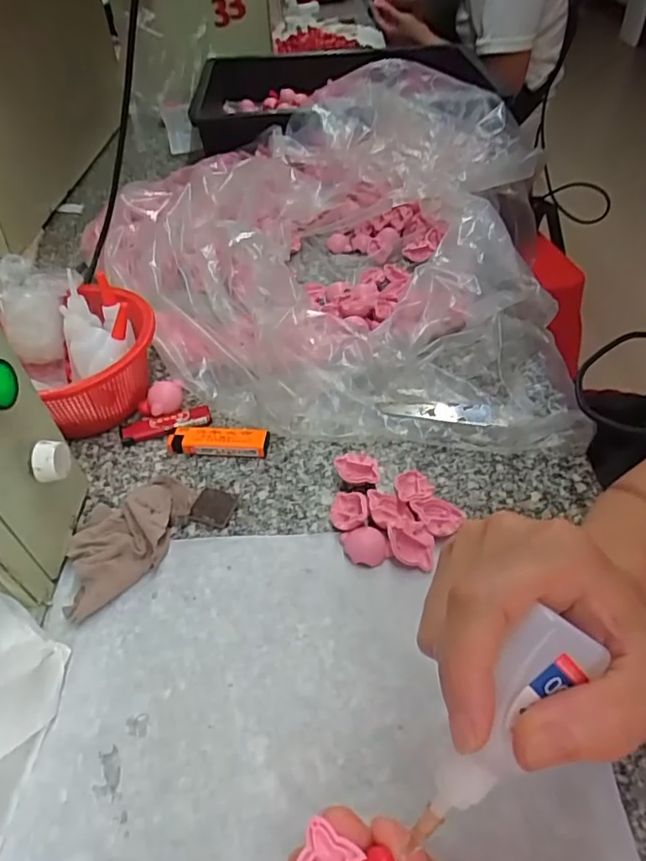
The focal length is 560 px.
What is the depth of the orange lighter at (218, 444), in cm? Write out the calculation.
Edge pixels: (168, 438), (268, 444)
Actual span ≈ 8.2 cm
Apparent span = sqrt((268 - 168)^2 + (444 - 438)^2) = 100 px
Distance = focal length * actual span / apparent span = 560 * 8.2 / 100 = 45.9 cm
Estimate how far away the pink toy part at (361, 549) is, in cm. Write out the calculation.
Edge pixels: (342, 546), (389, 546)
Actual span ≈ 3.2 cm
Apparent span = 389 - 342 = 47 px
Distance = focal length * actual span / apparent span = 560 * 3.2 / 47 = 38.1 cm
